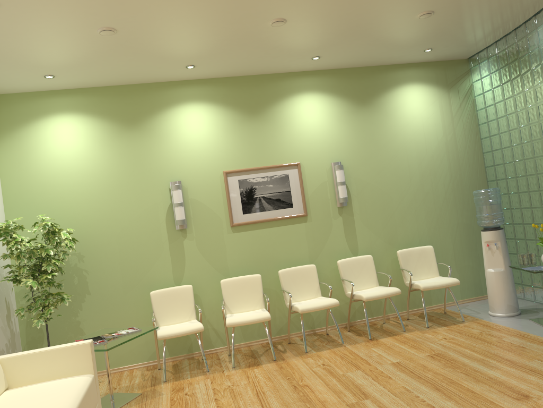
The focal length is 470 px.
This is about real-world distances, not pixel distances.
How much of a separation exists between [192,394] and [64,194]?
8.94 ft

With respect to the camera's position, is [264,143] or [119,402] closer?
[119,402]

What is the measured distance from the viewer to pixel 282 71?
236 inches

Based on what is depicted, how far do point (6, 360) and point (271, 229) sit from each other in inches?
126

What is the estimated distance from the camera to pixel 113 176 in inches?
219

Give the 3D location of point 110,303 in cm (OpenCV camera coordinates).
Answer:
(-189, 116, 549)

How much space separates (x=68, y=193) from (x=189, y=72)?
6.55 feet

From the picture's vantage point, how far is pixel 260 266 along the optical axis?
19.3 ft

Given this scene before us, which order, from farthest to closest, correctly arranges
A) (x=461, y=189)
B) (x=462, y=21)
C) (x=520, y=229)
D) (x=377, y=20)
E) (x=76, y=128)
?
(x=461, y=189) > (x=520, y=229) > (x=76, y=128) > (x=462, y=21) > (x=377, y=20)

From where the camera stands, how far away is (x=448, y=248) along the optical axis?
6417 millimetres

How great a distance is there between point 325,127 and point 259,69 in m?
1.14

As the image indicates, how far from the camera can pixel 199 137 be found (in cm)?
580

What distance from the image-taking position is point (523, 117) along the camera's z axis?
5708 millimetres

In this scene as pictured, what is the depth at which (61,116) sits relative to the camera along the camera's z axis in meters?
5.49

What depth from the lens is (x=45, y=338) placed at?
5333mm

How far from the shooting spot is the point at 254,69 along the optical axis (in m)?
5.76

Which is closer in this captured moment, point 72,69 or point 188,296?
point 72,69

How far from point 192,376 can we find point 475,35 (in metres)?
5.09

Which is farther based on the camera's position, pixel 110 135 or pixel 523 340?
pixel 110 135

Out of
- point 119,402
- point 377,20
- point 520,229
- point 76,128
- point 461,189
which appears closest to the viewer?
point 119,402

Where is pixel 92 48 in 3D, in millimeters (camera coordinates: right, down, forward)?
(-1690, -1470, 4440)

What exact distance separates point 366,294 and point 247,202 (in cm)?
181

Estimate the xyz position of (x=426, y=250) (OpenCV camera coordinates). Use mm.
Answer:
(2005, 602, 6100)
